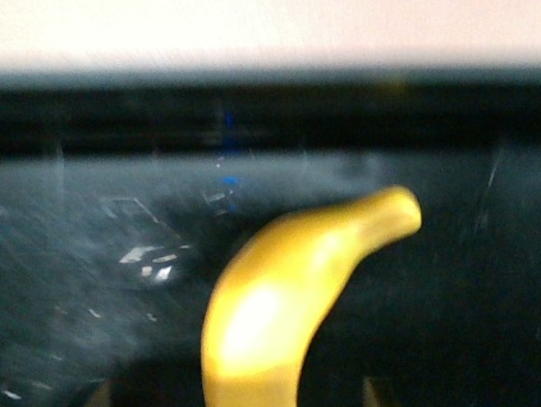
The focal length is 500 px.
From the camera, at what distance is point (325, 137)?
0.666 feet

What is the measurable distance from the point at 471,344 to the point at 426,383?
2.6 cm

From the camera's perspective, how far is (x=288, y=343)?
0.167m

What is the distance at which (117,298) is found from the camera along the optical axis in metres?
0.206

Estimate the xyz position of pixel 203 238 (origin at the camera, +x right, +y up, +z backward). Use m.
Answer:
(-0.027, -0.015, -0.204)

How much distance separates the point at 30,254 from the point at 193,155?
78 millimetres

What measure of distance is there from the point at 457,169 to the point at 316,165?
2.34 inches

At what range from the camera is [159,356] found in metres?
0.209

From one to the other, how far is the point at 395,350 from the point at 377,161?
82 millimetres

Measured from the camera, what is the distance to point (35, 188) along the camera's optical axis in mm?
199

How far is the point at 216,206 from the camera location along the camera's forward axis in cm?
20.3

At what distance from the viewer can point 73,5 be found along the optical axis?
193mm

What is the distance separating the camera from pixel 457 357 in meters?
0.216

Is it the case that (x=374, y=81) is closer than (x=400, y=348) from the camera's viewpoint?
Yes

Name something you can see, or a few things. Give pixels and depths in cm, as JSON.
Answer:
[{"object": "banana", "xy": [273, 329], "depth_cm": 16.5}]

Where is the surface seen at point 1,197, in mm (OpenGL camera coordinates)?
(-108, 2, -198)
